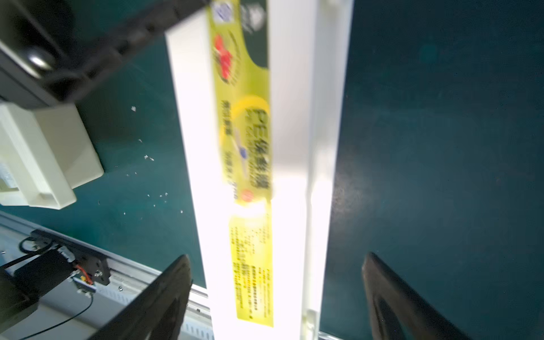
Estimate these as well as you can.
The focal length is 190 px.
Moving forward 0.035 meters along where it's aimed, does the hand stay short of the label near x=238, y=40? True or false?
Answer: true
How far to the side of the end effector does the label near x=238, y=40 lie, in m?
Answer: 0.018 meters left
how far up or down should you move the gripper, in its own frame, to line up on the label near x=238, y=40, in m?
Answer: 0.097 meters up
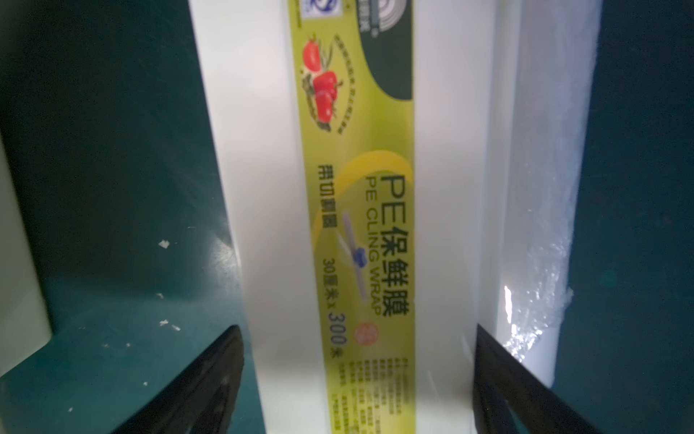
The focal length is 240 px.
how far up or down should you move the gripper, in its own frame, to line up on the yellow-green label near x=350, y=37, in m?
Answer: 0.096 meters up
